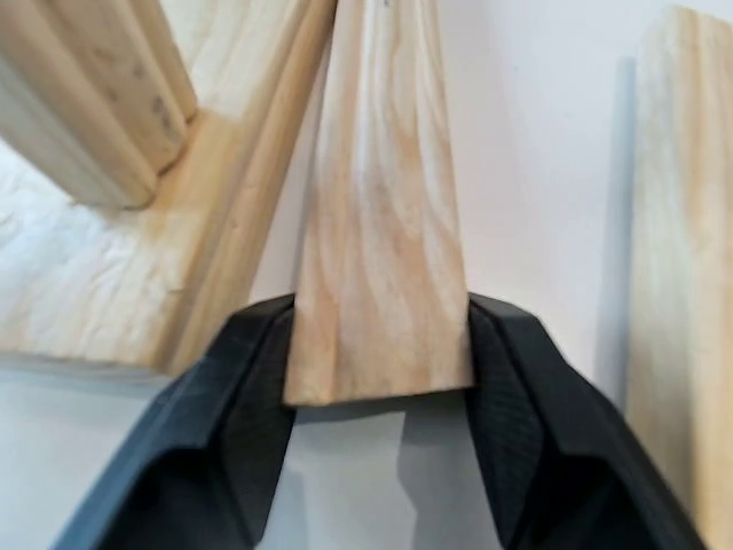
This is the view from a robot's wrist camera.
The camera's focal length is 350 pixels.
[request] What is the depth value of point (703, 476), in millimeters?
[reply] 61 millimeters
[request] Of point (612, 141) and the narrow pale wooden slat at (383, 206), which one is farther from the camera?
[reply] point (612, 141)
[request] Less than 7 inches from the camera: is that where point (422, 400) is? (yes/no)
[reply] yes
